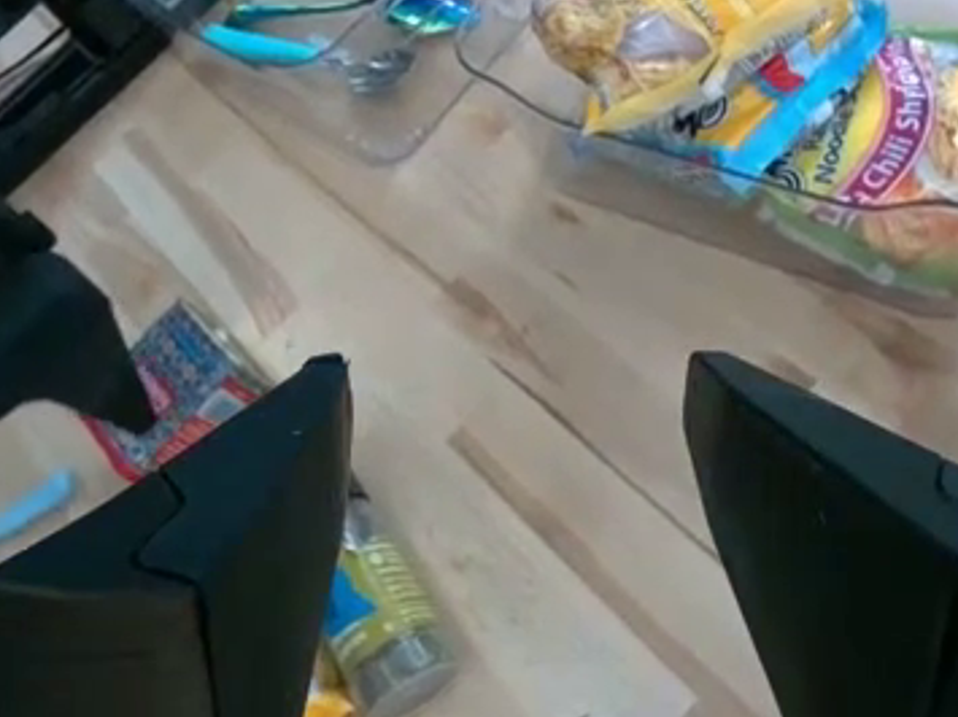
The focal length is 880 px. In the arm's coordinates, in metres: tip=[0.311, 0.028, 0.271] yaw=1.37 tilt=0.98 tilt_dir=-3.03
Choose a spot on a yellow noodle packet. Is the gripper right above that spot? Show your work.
Yellow noodle packet: pixel (665, 14)
Where the gripper would land: (791, 667)
Offset right in the image ≈ 0.007 m (as if seen from straight overhead; perspective puts the point's pixel left of the landing spot)
Offset up in the image ≈ 0.234 m
Image right, in the arm's axes = (cos(yaw), sin(yaw)) = (cos(1.37), sin(1.37)) = (0.199, 0.980)
Image up, in the arm's axes = (-sin(yaw), cos(yaw)) = (-0.980, 0.199)
Move = offset right * image right + offset up * image up = 0.007 * (0.199, 0.980) + 0.234 * (-0.980, 0.199) = (-0.228, 0.053) m
New position = tip + move = (0.311, 0.028) + (-0.228, 0.053) = (0.083, 0.081) m
Length of the move = sqrt((-0.228)^2 + 0.053^2) = 0.234 m
Lined up (within 0.02 m)? 0.234 >= 0.02, so no
